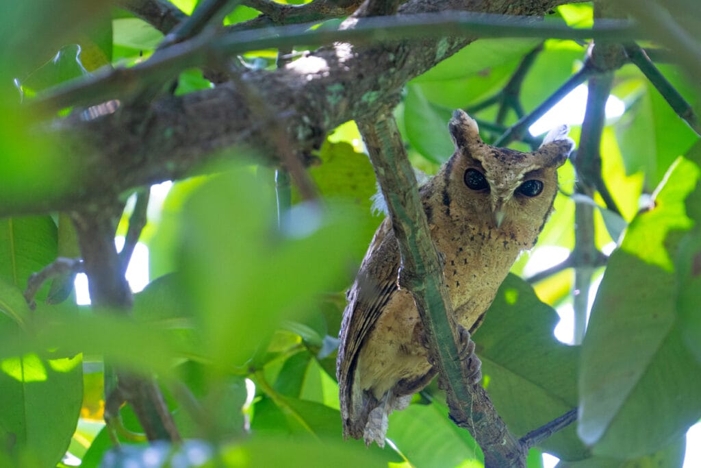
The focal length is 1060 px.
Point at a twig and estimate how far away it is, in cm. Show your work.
Pixel: (317, 37)
Edge pixels: (31, 105), (632, 25)
Size in pixels = sqrt((632 - 31)^2 + (105 - 25)^2) = 606 px
Real size: about 32.7 cm
Depth = focal length * real size / size in pixels = 1060 * 32.7 / 606 = 57.2 cm
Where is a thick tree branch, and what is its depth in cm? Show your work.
Pixel: (118, 303)
Edge pixels: (87, 212), (152, 438)
Size in pixels = sqrt((152 - 87)^2 + (438 - 212)^2) = 235 px
Real size: about 11.9 cm
Depth = focal length * real size / size in pixels = 1060 * 11.9 / 235 = 53.7 cm
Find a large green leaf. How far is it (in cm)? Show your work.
Pixel: (255, 263)
Edge pixels: (202, 351), (299, 204)
Size in pixels = sqrt((299 - 202)^2 + (351 - 204)^2) = 176 px
Real size: about 8.1 cm
Depth = focal length * real size / size in pixels = 1060 * 8.1 / 176 = 48.8 cm
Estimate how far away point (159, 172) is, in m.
0.585
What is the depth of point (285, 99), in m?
0.631
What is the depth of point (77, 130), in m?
0.559
